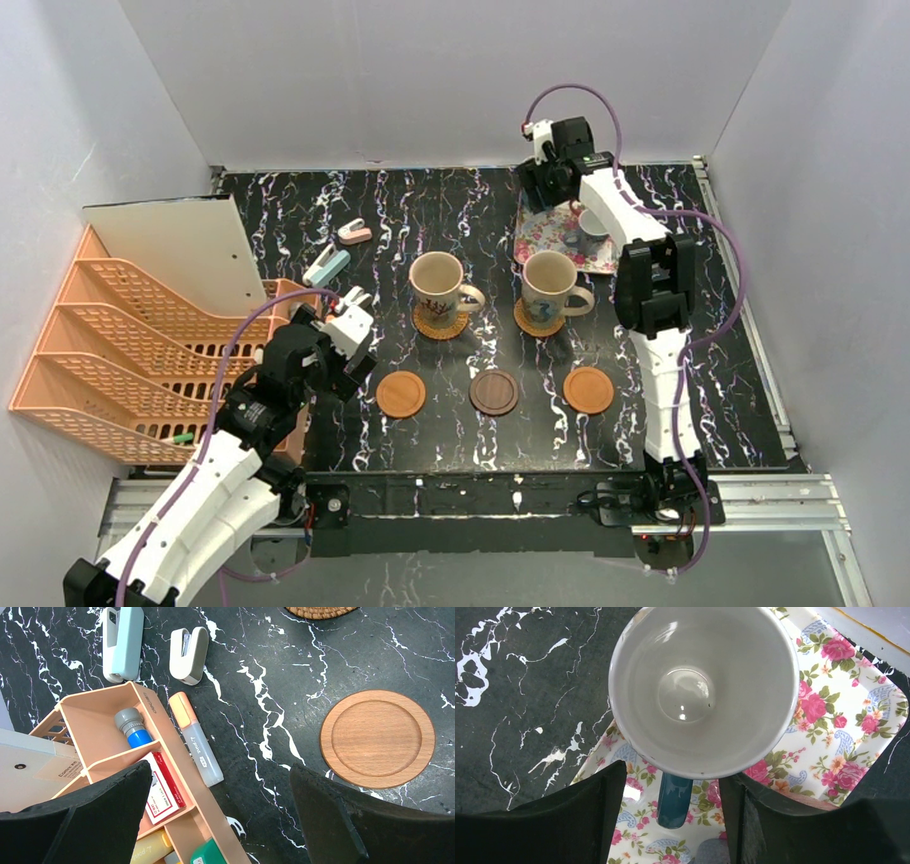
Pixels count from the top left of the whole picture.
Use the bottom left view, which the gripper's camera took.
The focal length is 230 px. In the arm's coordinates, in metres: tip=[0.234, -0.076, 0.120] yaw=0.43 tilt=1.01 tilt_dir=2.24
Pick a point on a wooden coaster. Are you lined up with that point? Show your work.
Wooden coaster: pixel (376, 738)
Going straight down, the gripper lands at: (255, 762)
Gap right in the picture ≈ 0.112 m
Gap up in the picture ≈ 0.022 m
Picture right, in the arm's axes = (cos(yaw), sin(yaw)) = (cos(0.43), sin(0.43)) = (0.909, 0.417)
Picture up, in the arm's axes = (-sin(yaw), cos(yaw)) = (-0.417, 0.909)
Move = gap right · picture right + gap up · picture up = 0.112 · (0.909, 0.417) + 0.022 · (-0.417, 0.909) = (0.093, 0.067) m
New position = tip + move = (0.234, -0.076) + (0.093, 0.067) = (0.327, -0.009) m
Distance to move = √(0.093² + 0.067²) = 0.115 m
Lined up (within 0.02 m)? 0.115 ≥ 0.02, so no
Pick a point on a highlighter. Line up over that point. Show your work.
Highlighter: pixel (196, 741)
Going straight down, the gripper lands at: (255, 762)
Gap right in the picture ≈ -0.065 m
Gap up in the picture ≈ 0.023 m
Picture right, in the arm's axes = (cos(yaw), sin(yaw)) = (cos(0.43), sin(0.43)) = (0.909, 0.417)
Picture up, in the arm's axes = (-sin(yaw), cos(yaw)) = (-0.417, 0.909)
Move = gap right · picture right + gap up · picture up = -0.065 · (0.909, 0.417) + 0.023 · (-0.417, 0.909) = (-0.069, -0.006) m
New position = tip + move = (0.234, -0.076) + (-0.069, -0.006) = (0.165, -0.082) m
Distance to move = √((-0.069)² + (-0.006)²) = 0.069 m
Lined up to begin with (within 0.02 m)? 0.069 ≥ 0.02, so no
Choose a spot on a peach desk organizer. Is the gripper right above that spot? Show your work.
Peach desk organizer: pixel (161, 746)
Going straight down, the gripper lands at: (255, 762)
Gap right in the picture ≈ -0.100 m
Gap up in the picture ≈ 0.018 m
Picture right, in the arm's axes = (cos(yaw), sin(yaw)) = (cos(0.43), sin(0.43)) = (0.909, 0.417)
Picture up, in the arm's axes = (-sin(yaw), cos(yaw)) = (-0.417, 0.909)
Move = gap right · picture right + gap up · picture up = -0.100 · (0.909, 0.417) + 0.018 · (-0.417, 0.909) = (-0.098, -0.025) m
New position = tip + move = (0.234, -0.076) + (-0.098, -0.025) = (0.136, -0.101) m
Distance to move = √((-0.098)² + (-0.025)²) = 0.101 m
Lined up (within 0.02 m)? 0.101 ≥ 0.02, so no
